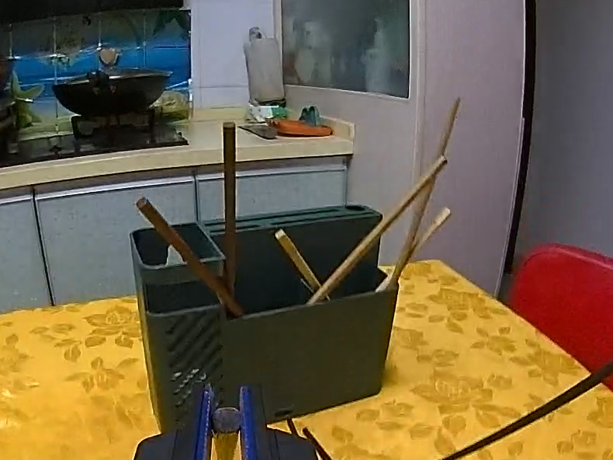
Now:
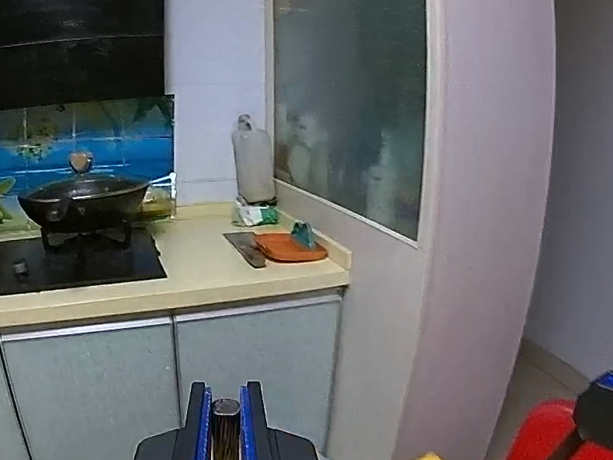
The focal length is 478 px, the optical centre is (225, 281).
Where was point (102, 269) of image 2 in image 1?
[128, 145]
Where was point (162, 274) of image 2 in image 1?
[184, 143]
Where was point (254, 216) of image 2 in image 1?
[266, 113]
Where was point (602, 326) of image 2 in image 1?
[600, 243]
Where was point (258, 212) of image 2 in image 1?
[269, 110]
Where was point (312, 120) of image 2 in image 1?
[316, 26]
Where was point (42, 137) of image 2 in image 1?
[70, 48]
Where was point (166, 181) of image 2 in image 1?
[184, 85]
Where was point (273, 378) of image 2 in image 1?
hidden
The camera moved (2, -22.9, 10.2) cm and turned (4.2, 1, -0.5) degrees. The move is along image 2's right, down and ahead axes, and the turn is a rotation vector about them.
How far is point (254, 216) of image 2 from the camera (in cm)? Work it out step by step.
In image 1: (266, 113)
Lens distortion: too large to triangulate
Depth ≈ 135.4 cm
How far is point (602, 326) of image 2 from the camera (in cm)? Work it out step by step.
In image 1: (600, 243)
Lens distortion: too large to triangulate
Depth ≈ 157.3 cm
